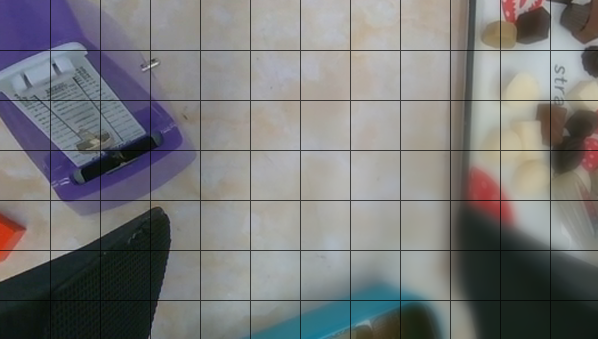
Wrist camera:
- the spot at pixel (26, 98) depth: 7.3 inches.
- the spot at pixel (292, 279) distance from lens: 15.0 inches.
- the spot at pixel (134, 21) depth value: 14.5 inches.
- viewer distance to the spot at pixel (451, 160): 16.4 inches.
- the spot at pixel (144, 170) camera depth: 12.1 inches.
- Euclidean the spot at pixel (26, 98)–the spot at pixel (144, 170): 4.9 inches.
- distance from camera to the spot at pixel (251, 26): 15.3 inches.
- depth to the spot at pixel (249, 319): 14.6 inches.
